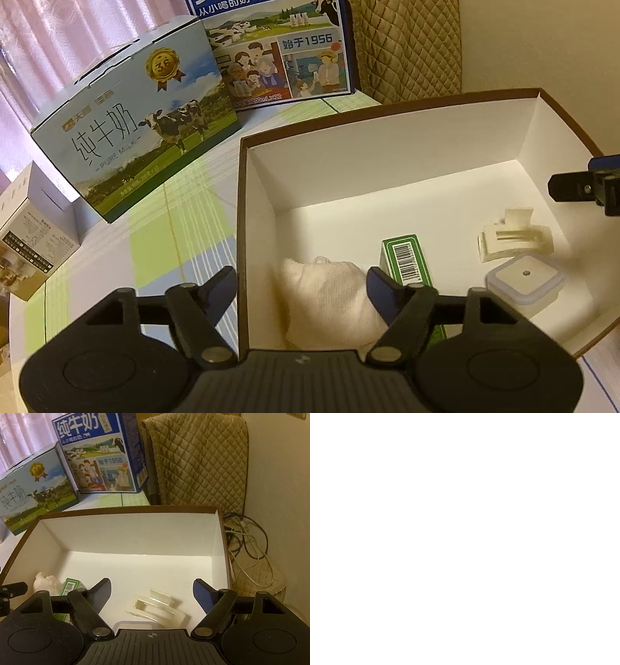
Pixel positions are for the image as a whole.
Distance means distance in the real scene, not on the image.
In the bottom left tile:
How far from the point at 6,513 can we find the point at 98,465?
1.122 feet

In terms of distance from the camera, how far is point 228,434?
1.702 ft

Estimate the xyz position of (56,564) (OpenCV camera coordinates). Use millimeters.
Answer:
(-226, 57, 351)

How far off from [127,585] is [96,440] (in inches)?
14.51

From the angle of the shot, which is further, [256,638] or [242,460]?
[242,460]

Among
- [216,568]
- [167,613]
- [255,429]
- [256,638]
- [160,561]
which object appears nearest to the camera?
[256,638]

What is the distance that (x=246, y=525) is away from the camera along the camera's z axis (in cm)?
75.7

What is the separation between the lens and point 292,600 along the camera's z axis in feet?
1.757

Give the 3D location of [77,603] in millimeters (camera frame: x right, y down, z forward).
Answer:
(-39, 32, 78)

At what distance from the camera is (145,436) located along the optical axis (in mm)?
466

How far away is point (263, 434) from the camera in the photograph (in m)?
0.466

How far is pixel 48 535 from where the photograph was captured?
0.334m

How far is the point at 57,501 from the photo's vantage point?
47.3 cm

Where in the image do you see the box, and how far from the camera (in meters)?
[129,510], 0.263 meters

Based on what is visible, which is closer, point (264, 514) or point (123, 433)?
point (123, 433)

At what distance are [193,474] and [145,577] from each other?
0.436 meters

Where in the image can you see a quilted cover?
[198, 460]

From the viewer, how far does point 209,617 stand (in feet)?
0.220

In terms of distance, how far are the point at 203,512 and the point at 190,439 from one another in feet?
1.312
